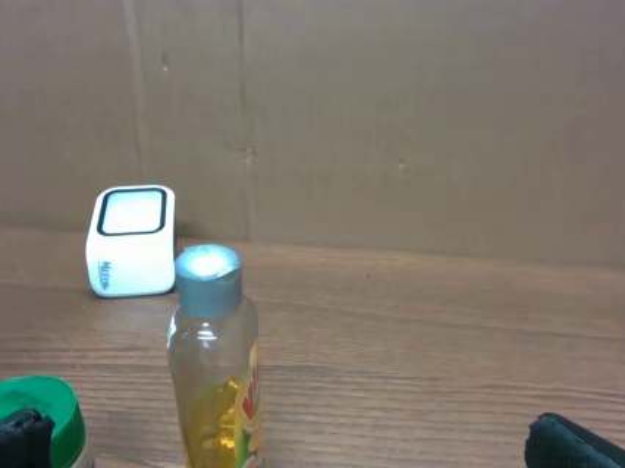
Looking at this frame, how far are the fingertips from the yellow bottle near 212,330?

137 mm.

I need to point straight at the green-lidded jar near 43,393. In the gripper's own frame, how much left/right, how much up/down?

139 mm left, 98 mm down.

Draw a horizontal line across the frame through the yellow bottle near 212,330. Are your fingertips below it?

Yes.

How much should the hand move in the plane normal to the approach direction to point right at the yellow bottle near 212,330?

43 mm left, 52 mm down.

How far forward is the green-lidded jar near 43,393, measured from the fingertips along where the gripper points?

128 mm.

